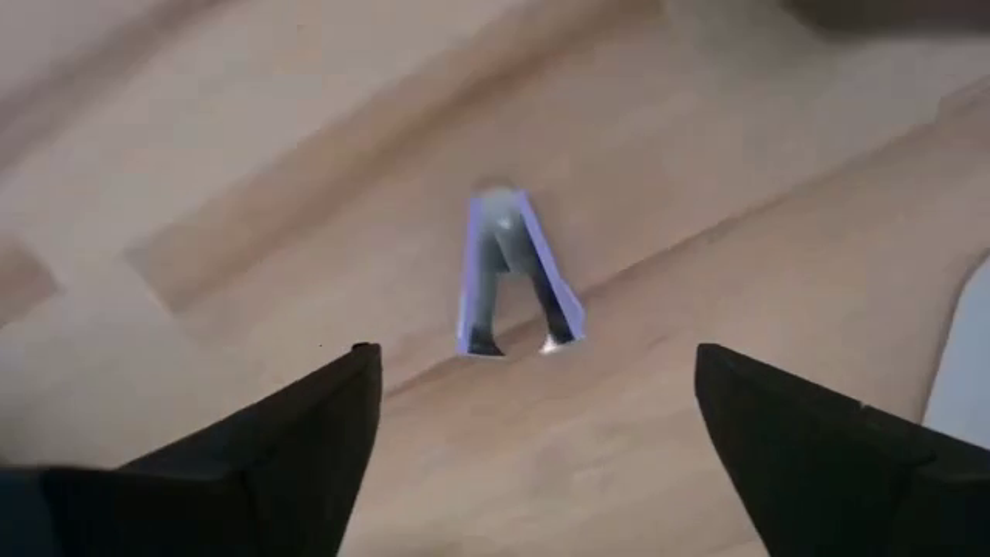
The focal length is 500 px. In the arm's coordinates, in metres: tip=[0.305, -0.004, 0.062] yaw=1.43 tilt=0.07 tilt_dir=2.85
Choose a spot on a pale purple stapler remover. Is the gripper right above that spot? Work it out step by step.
Pale purple stapler remover: pixel (506, 248)
Where the gripper would land: (527, 290)
Gap right in the image ≈ -0.007 m
Gap up in the image ≈ 0.015 m
Image right, in the arm's axes = (cos(yaw), sin(yaw)) = (cos(1.43), sin(1.43)) = (0.140, 0.990)
Image up, in the arm's axes = (-sin(yaw), cos(yaw)) = (-0.990, 0.140)
Move = gap right × image right + gap up × image up = -0.007 × (0.140, 0.990) + 0.015 × (-0.990, 0.140) = (-0.016, -0.005) m
New position = tip + move = (0.305, -0.004) + (-0.016, -0.005) = (0.289, -0.009) m
Distance to move = √((-0.016)² + (-0.005)²) = 0.017 m
Lined up (within 0.02 m)? 0.017 < 0.02, so yes
